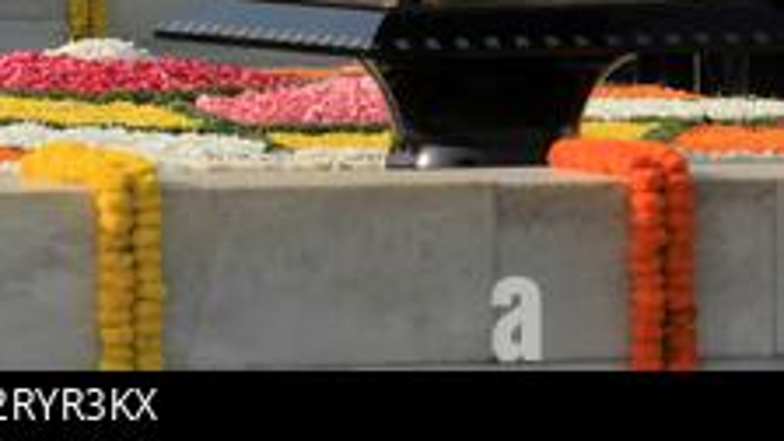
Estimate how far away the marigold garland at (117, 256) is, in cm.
977.3
